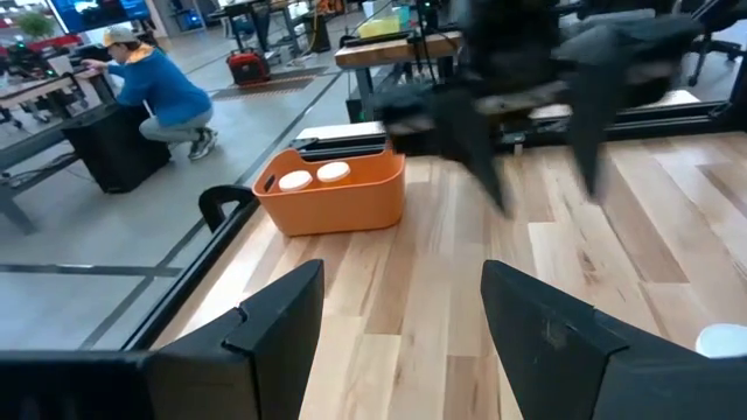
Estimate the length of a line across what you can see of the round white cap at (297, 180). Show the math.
Actual size ≈ 4.5 cm
Endpoints: (280, 180), (311, 180)
Size in the image = 311 - 280 = 31 px
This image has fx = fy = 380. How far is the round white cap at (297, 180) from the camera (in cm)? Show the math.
Distance = focal length · actual size / size in the image = 380 · 4.5 / 31 = 55.2 cm
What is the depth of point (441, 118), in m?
0.242
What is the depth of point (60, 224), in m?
2.690
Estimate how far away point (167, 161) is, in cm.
327.0
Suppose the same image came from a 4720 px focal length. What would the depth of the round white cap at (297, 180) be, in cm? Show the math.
Distance = focal length · actual size / size in the image = 4720 · 4.5 / 31 = 685.2 cm
